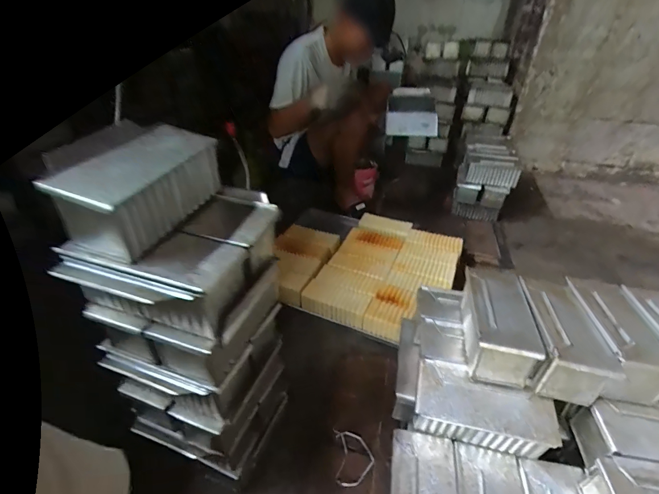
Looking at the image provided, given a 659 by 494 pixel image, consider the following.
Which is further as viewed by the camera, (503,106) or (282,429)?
(503,106)

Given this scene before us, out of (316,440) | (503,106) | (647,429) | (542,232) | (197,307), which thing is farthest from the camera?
(503,106)

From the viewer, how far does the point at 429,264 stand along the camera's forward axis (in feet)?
3.842

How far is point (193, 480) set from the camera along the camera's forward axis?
67.6cm

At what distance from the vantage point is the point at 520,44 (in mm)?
2222

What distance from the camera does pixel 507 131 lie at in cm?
198.8

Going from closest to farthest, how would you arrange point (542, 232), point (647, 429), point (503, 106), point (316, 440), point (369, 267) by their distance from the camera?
point (647, 429) → point (316, 440) → point (369, 267) → point (542, 232) → point (503, 106)

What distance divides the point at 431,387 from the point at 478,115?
180.5 centimetres

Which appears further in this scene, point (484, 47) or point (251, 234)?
point (484, 47)

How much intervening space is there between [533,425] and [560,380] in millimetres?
79

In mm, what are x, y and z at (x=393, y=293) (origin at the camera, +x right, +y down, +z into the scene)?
(188, 136, 1041)

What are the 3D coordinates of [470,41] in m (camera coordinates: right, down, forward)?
(0.828, -1.201, 2.070)

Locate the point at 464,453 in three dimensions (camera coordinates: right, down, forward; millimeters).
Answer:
(220, 337, 577)

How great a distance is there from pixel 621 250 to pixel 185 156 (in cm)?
174.7

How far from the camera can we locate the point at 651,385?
0.524m

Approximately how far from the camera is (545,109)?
1.904 m

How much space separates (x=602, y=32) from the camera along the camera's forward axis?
5.429 feet

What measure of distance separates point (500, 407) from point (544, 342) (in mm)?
119

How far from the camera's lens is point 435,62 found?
2104 millimetres

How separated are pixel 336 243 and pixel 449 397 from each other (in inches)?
30.31

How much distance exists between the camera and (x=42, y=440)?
26.7 cm

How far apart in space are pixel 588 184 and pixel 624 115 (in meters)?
0.392
